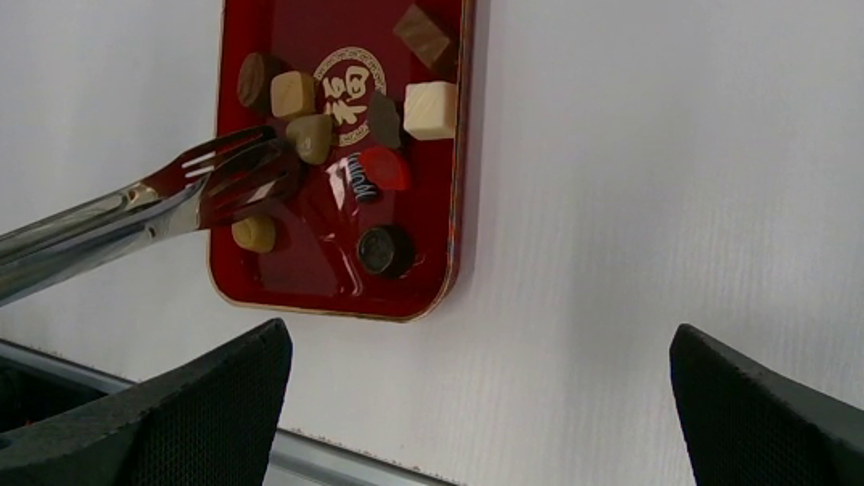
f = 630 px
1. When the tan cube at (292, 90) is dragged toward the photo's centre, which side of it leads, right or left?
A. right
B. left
A
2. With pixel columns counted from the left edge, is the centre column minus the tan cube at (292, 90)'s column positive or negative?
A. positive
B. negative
A
